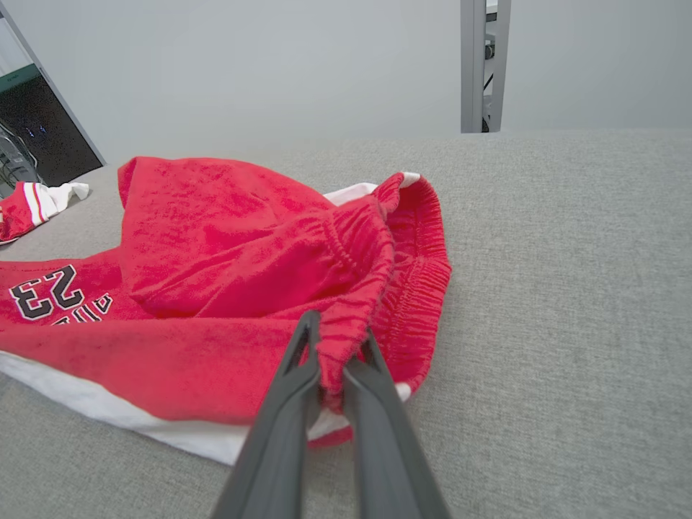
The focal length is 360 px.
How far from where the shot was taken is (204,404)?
129 mm

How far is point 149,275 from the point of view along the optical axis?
6.69 inches

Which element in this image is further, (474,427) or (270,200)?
(270,200)

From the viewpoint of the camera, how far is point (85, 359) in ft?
0.479

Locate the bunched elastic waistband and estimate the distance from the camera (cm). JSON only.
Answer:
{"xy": [421, 287], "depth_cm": 18.6}

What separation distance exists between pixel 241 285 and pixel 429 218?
0.386ft

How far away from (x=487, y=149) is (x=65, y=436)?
1.207 feet

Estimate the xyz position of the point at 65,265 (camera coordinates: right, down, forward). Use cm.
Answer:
(-17.5, 0.4, 21.1)

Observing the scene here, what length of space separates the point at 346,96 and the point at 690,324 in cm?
60.2

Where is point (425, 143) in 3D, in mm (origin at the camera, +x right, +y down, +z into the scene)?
(79, -116, 361)

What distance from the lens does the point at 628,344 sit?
159 mm

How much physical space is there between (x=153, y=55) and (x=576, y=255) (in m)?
0.828

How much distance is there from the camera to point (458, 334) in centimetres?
17.8

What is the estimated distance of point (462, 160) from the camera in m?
0.313

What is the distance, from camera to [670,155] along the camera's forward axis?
272mm

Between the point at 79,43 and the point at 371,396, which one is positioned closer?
the point at 371,396

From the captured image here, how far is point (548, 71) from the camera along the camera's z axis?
536 millimetres

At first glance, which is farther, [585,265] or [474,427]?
[585,265]
